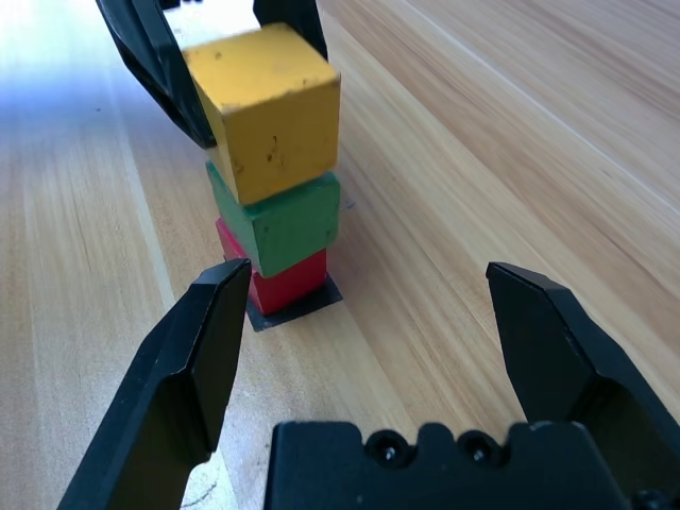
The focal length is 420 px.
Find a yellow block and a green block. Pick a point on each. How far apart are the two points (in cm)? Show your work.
Yellow block: pixel (268, 89), depth: about 13.2 cm
Green block: pixel (287, 227), depth: about 17.5 cm
Offset in the image plane: about 4.1 cm
Depth offset = 17.5 - 13.2 = 4.3 cm
Straight-line distance = sqrt(offset in the image plane^2 + depth offset^2) = sqrt(4.1^2 + 4.3^2) = 5.9 cm
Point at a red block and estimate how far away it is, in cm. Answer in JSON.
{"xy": [274, 292], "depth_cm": 21.0}
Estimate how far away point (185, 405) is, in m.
0.083
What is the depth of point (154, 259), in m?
0.241
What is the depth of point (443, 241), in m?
0.250
